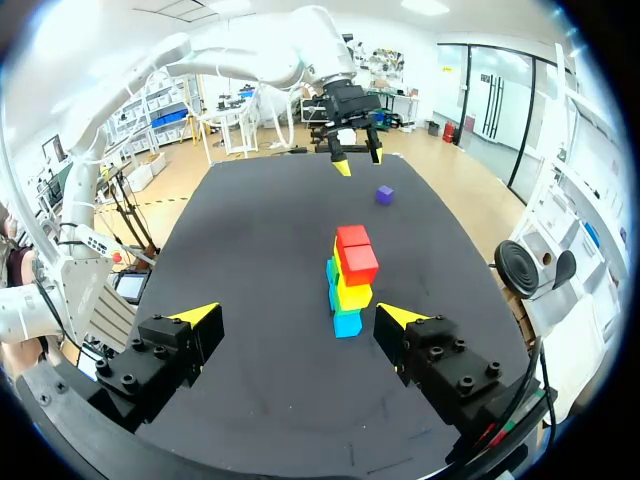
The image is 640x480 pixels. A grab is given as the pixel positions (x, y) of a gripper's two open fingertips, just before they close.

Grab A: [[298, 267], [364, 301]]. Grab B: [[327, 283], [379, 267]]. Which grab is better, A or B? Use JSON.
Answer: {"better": "B", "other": "slips"}

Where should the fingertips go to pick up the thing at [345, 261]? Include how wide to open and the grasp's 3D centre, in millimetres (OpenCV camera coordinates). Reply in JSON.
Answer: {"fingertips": [[320, 270], [383, 263]], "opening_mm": 75, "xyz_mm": [53, 39, 233]}

